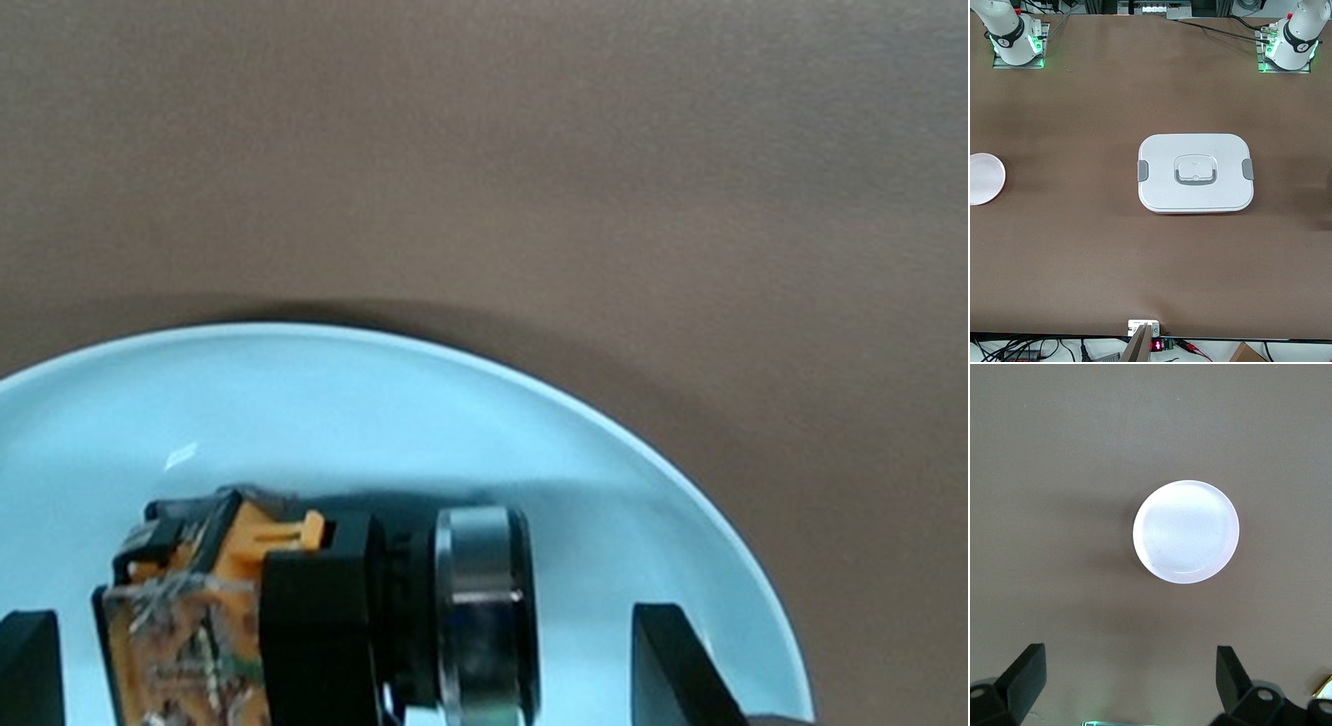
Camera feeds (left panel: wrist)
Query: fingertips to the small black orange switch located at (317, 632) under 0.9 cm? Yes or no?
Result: no
